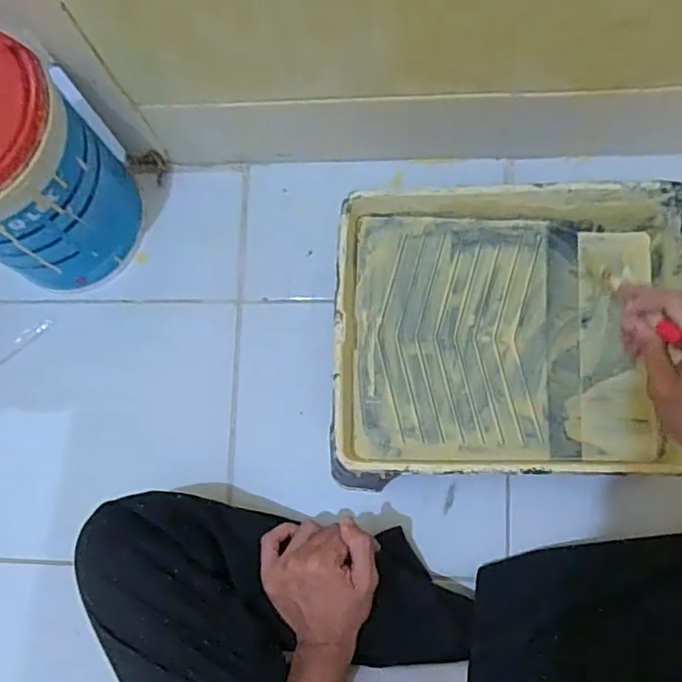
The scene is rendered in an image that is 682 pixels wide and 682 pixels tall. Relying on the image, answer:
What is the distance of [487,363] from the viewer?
605 millimetres

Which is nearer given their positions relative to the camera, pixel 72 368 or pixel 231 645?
pixel 231 645

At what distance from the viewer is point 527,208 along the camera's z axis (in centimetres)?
62.3

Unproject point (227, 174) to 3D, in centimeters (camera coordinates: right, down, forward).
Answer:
(-12.6, -17.9, 73.5)

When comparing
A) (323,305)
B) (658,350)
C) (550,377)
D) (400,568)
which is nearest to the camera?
(658,350)

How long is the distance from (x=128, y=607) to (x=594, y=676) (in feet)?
1.38

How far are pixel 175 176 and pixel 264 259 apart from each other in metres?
0.14

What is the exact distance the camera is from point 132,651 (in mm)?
488

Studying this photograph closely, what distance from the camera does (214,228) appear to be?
72.1cm

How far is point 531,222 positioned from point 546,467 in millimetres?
263

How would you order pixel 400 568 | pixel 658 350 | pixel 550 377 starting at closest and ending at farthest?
pixel 658 350 < pixel 400 568 < pixel 550 377

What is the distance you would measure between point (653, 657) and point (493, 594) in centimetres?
14.9

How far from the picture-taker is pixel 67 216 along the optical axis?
623 millimetres

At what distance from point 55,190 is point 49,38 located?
0.397ft

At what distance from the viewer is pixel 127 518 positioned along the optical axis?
0.53 m

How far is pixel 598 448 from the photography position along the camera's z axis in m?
0.59

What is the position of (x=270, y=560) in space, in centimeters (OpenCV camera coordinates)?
(-6.1, 19.5, 50.1)

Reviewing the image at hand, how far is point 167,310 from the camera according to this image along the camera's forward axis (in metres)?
0.73

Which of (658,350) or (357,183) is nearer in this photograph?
(658,350)

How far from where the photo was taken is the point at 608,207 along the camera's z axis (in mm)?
628

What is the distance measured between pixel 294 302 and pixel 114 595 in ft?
1.17

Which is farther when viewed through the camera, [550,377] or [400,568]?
[550,377]

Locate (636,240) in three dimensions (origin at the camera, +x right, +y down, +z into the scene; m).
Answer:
(0.314, -0.100, 0.646)
